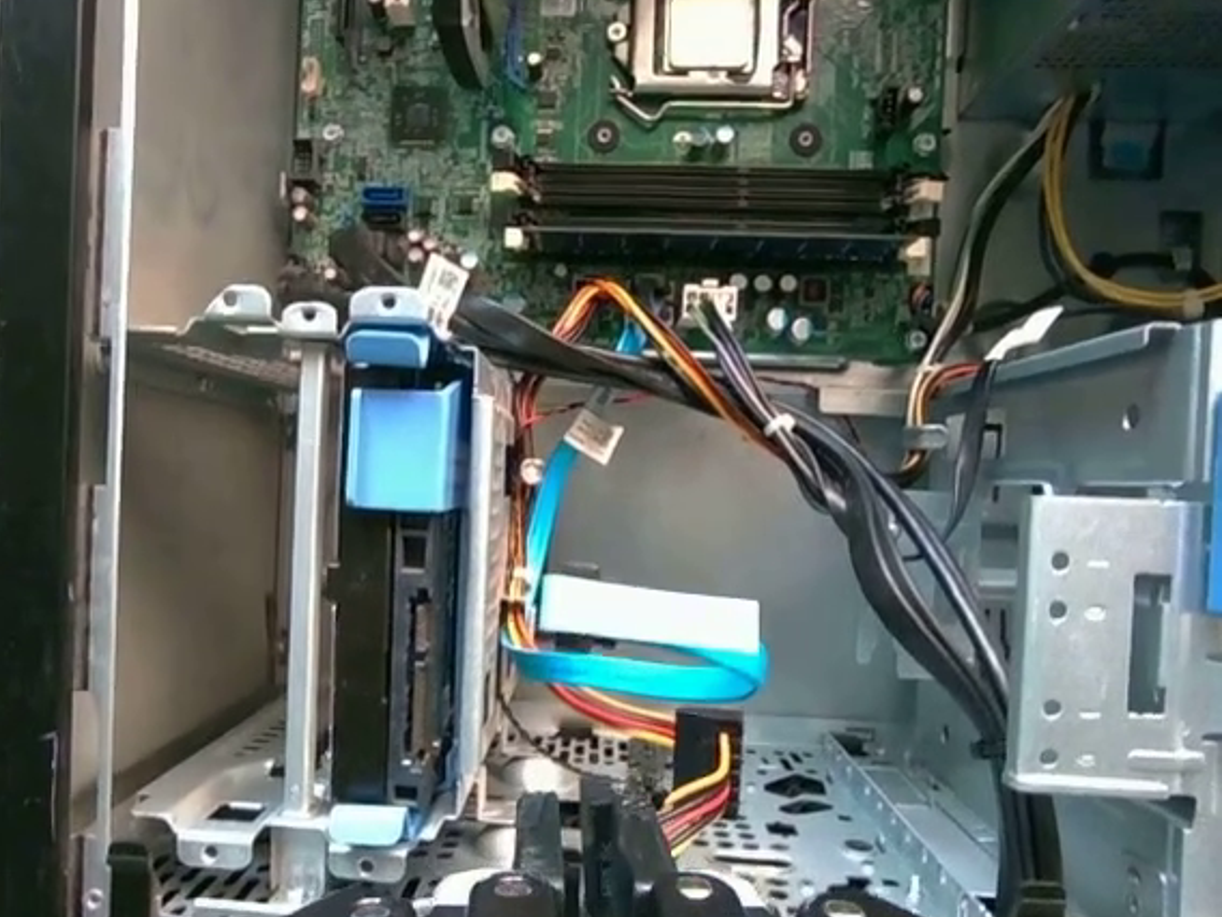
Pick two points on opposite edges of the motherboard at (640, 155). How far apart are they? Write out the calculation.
Physical span ≈ 24.1 cm
Edges: (294, 144), (942, 165)
Span in pixels = √((942 − 294)² + (165 − 144)²) = 648 px
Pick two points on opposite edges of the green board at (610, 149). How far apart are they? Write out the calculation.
Physical span ≈ 24.3 cm
Edges: (296, 133), (939, 166)
Span in pixels = √((939 − 296)² + (166 − 133)²) = 644 px
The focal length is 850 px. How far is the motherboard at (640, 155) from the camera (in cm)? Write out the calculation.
Distance from the camera = focal length × physical span / span in pixels = 850 × 24.1 / 648 = 31.6 cm
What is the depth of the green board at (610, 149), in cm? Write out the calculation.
Distance from the camera = focal length × physical span / span in pixels = 850 × 24.3 / 644 = 32.1 cm
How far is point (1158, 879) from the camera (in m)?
0.178
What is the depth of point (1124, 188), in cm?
31.6
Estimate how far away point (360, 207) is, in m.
0.326
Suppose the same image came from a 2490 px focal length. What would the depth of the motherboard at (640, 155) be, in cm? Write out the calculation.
Distance from the camera = focal length × physical span / span in pixels = 2490 × 24.1 / 648 = 92.6 cm
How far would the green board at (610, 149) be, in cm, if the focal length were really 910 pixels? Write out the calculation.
Distance from the camera = focal length × physical span / span in pixels = 910 × 24.3 / 644 = 34.3 cm
